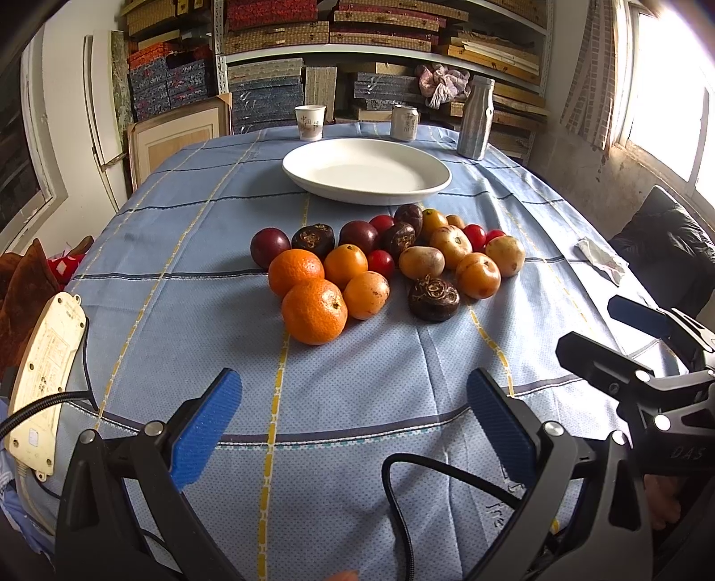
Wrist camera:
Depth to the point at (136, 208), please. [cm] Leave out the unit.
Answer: 34.6
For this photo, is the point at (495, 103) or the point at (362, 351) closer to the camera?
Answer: point at (362, 351)
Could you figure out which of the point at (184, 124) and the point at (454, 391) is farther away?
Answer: point at (184, 124)
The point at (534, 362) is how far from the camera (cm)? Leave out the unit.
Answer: 17.6
